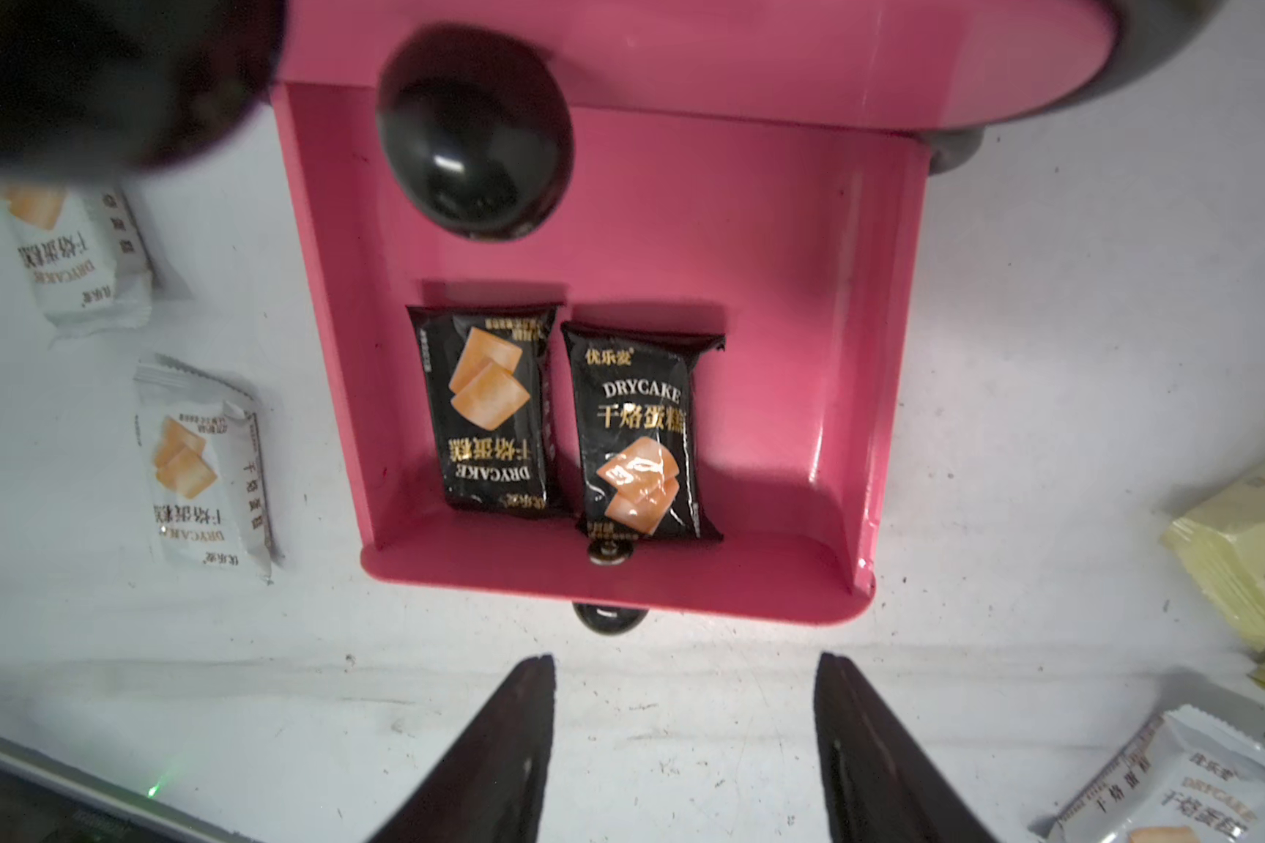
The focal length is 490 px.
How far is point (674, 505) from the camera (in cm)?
17.3
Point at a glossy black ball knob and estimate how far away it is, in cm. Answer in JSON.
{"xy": [471, 105], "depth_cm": 8.0}
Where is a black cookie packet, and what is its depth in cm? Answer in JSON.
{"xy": [480, 346], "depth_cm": 16.9}
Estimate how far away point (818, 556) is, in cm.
17.8
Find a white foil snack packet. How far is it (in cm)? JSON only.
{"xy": [1189, 786], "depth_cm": 19.4}
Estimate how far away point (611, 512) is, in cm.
17.4
